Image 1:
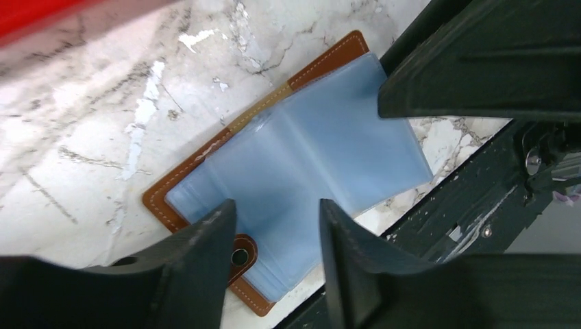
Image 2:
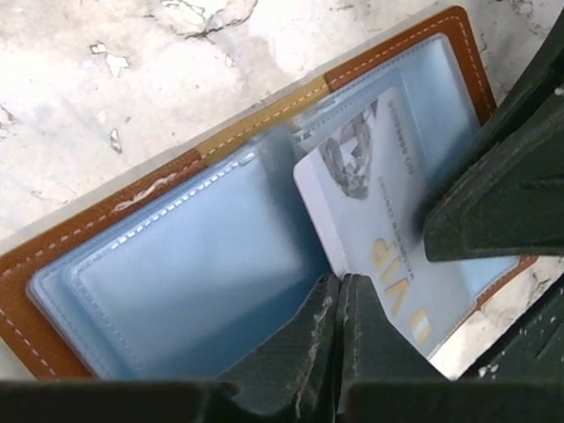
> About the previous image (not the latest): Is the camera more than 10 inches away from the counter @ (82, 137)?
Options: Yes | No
No
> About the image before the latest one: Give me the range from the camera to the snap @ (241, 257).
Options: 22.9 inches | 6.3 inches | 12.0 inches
6.3 inches
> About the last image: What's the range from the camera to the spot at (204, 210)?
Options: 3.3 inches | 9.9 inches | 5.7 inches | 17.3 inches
5.7 inches
